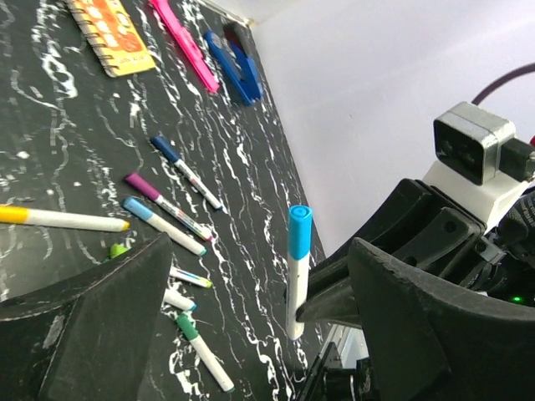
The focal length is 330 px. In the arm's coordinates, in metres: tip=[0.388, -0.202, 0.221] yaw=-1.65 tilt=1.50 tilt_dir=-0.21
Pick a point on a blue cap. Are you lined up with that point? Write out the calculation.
Blue cap: pixel (299, 225)
Where the gripper would land if it went straight down: (22, 302)
Error right in the image ~ 0.023 m
Error up in the image ~ 0.017 m
Image right, in the arm's axes = (cos(yaw), sin(yaw)) = (cos(-1.65), sin(-1.65)) = (-0.079, -0.997)
Image up, in the arm's axes = (-sin(yaw), cos(yaw)) = (0.997, -0.079)
Move = error right * image right + error up * image up = 0.023 * (-0.079, -0.997) + 0.017 * (0.997, -0.079) = (0.015, -0.024) m
Goal = tip + move = (0.388, -0.202) + (0.015, -0.024) = (0.403, -0.226) m
Length of the move = sqrt(0.015**2 + (-0.024)**2) = 0.028 m
Lined up (within 0.02 m)? 0.028 >= 0.02, so no
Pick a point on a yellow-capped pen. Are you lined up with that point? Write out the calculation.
Yellow-capped pen: pixel (13, 215)
Where the gripper would land if it went straight down: (22, 302)
Error right in the image ~ -0.032 m
Error up in the image ~ 0.058 m
Image right, in the arm's axes = (cos(yaw), sin(yaw)) = (cos(-1.65), sin(-1.65)) = (-0.079, -0.997)
Image up, in the arm's axes = (-sin(yaw), cos(yaw)) = (0.997, -0.079)
Move = error right * image right + error up * image up = -0.032 * (-0.079, -0.997) + 0.058 * (0.997, -0.079) = (0.060, 0.027) m
Goal = tip + move = (0.388, -0.202) + (0.060, 0.027) = (0.448, -0.175) m
Length of the move = sqrt(0.060**2 + 0.027**2) = 0.066 m
Lined up (within 0.02 m)? 0.066 >= 0.02, so no
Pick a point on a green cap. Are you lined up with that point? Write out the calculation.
Green cap: pixel (190, 332)
Where the gripper would land if it went straight down: (22, 302)
Error right in the image ~ 0.172 m
Error up in the image ~ 0.006 m, ignoring height (the point only appears below the landing spot because of the viewpoint)
Image right, in the arm's axes = (cos(yaw), sin(yaw)) = (cos(-1.65), sin(-1.65)) = (-0.079, -0.997)
Image up, in the arm's axes = (-sin(yaw), cos(yaw)) = (0.997, -0.079)
Move = error right * image right + error up * image up = 0.172 * (-0.079, -0.997) + 0.006 * (0.997, -0.079) = (-0.008, -0.172) m
Goal = tip + move = (0.388, -0.202) + (-0.008, -0.172) = (0.380, -0.374) m
Length of the move = sqrt((-0.008)**2 + (-0.172)**2) = 0.172 m
Lined up (within 0.02 m)? 0.172 >= 0.02, so no
